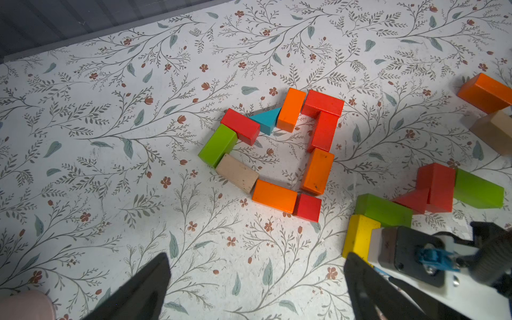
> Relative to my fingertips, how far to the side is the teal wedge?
right by 1.6 centimeters
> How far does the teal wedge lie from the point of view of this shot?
approx. 28.3 centimeters
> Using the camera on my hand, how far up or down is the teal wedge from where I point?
up by 0.9 centimeters
